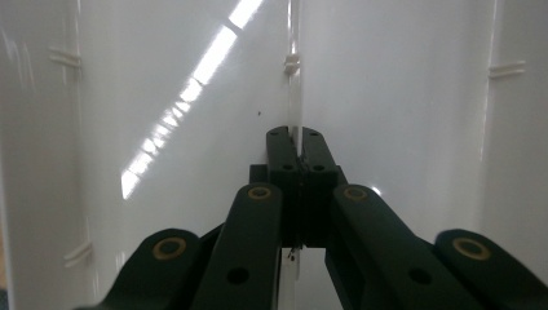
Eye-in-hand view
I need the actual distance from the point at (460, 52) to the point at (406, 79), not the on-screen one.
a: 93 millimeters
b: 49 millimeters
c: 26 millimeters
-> c
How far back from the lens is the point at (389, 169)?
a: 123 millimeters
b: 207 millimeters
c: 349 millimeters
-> a
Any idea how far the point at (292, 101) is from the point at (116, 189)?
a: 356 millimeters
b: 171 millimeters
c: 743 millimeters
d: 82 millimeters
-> d
